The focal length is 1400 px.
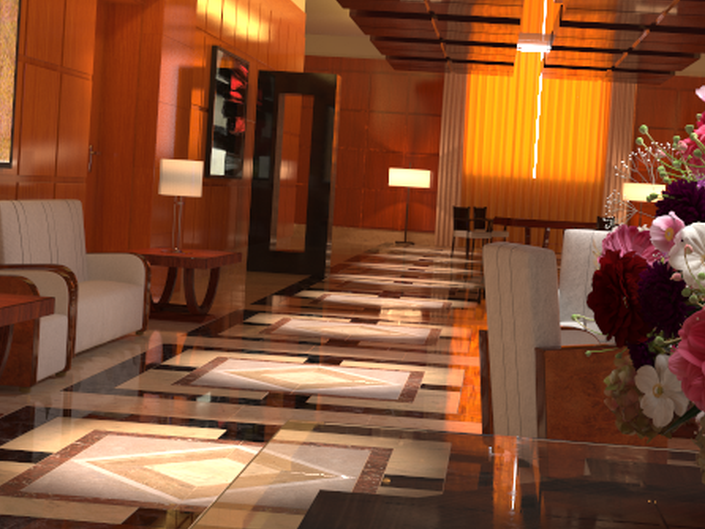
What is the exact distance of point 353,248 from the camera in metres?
25.0

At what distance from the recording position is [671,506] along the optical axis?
201 centimetres

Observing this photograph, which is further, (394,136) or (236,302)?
(394,136)

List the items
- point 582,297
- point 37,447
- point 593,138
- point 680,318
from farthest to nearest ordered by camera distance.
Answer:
point 593,138 → point 582,297 → point 37,447 → point 680,318

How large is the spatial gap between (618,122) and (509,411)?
2290cm

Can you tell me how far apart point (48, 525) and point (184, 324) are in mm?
6277

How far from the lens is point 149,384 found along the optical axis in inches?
305

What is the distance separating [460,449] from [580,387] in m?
3.27

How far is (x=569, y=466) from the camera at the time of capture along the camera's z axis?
226cm

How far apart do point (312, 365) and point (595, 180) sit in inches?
790

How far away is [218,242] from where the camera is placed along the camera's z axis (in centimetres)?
1642

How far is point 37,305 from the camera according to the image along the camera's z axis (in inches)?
260

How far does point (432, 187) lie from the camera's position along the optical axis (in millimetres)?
28643

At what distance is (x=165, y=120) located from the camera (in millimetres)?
12750

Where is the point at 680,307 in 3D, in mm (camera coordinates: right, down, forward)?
(367, 48, 1562)

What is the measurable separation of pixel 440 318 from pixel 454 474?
10.6 meters

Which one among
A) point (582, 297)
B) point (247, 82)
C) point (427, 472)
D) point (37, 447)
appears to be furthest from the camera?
point (247, 82)

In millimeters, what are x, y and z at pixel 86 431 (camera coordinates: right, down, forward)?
(-1180, 741, 6265)

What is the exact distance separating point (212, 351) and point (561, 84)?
20.0 metres

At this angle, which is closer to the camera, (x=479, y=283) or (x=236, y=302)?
(x=236, y=302)

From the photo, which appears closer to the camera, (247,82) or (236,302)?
(236,302)

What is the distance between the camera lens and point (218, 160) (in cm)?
1580

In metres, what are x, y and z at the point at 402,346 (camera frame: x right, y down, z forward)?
(0.37, 0.60, 10.29)
